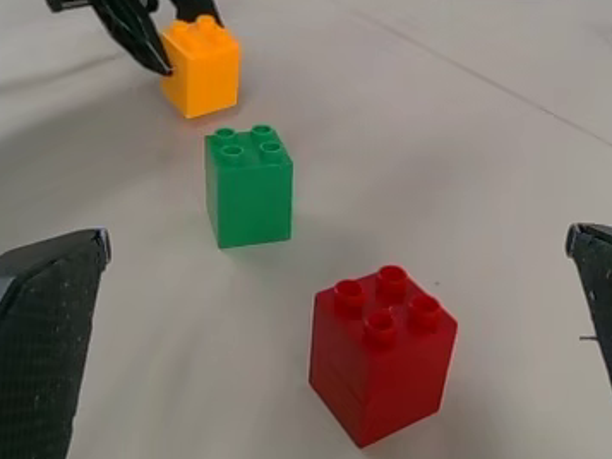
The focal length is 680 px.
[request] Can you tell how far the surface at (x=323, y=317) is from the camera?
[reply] 20.1 cm from the camera.
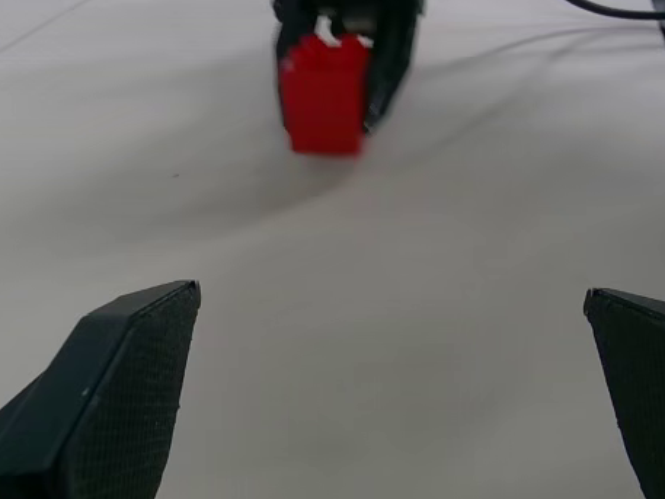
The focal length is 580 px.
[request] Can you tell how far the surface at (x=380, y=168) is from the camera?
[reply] 26.1 cm from the camera.
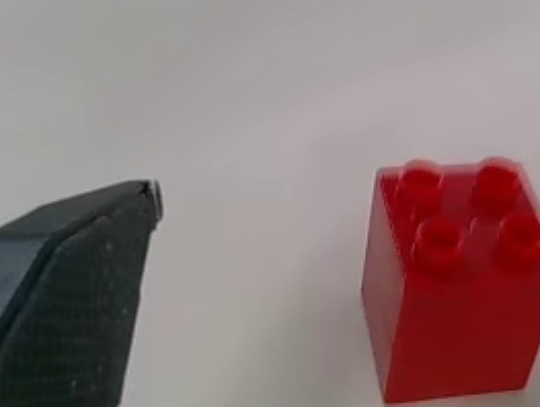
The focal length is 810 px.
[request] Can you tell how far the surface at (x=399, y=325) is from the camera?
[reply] 15.1 cm from the camera.
